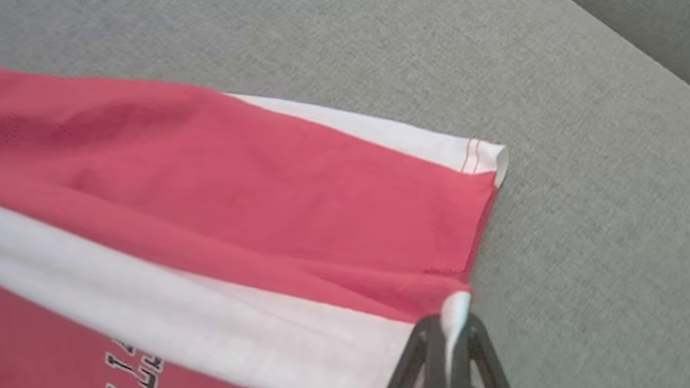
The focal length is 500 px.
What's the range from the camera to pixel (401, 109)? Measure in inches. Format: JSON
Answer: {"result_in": 10.5}
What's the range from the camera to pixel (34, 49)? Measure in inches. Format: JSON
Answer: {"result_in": 12.1}
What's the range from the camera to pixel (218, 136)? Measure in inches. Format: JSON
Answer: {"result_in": 9.7}
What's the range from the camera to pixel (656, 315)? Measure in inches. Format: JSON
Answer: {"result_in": 8.0}
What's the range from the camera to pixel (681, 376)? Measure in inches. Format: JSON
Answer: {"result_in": 7.5}
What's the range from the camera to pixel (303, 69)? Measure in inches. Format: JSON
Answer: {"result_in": 11.1}
